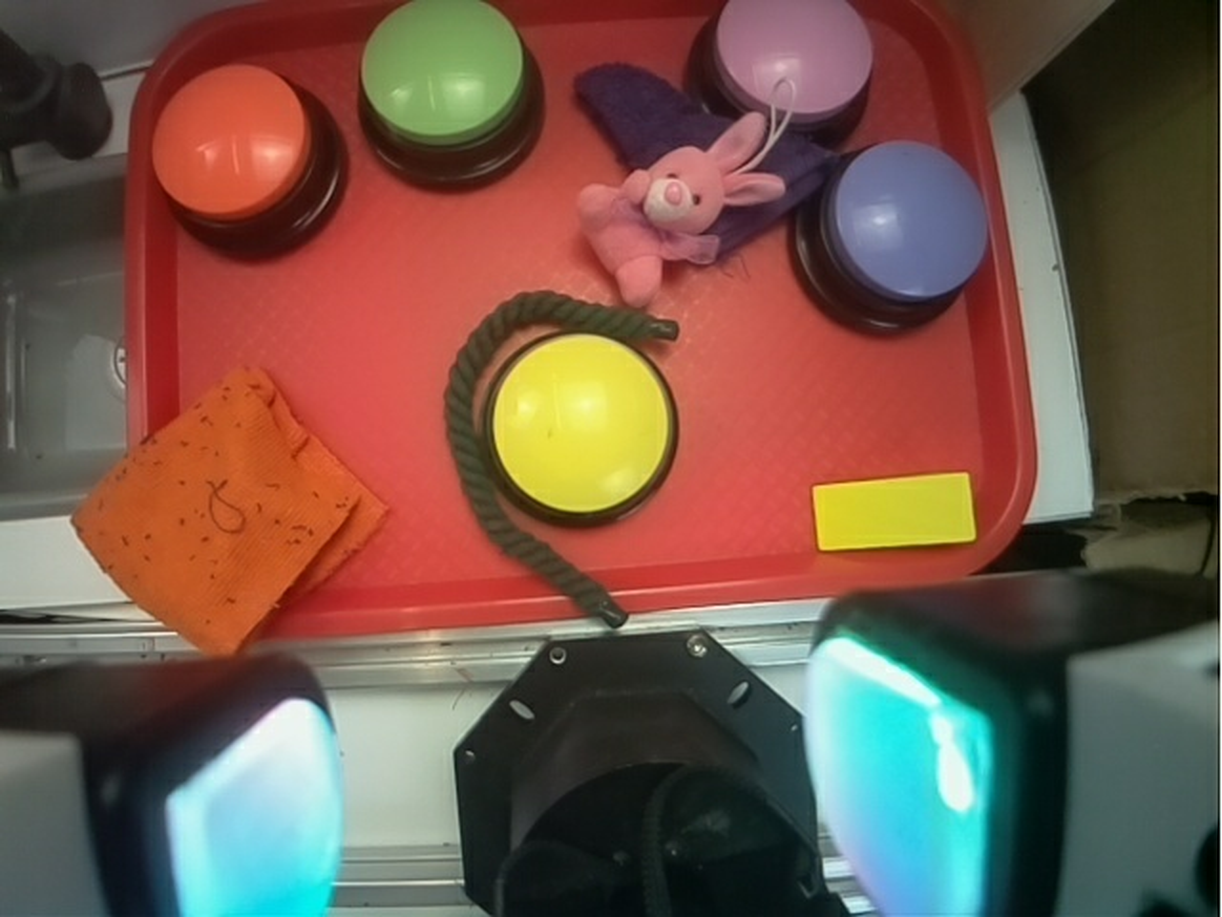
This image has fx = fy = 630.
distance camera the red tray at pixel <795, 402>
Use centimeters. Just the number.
29.3

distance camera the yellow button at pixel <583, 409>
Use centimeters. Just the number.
25.0

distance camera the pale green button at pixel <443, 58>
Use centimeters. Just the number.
26.2

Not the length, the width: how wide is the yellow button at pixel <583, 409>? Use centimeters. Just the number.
7.4

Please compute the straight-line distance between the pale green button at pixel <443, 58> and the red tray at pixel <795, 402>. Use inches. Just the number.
8.6

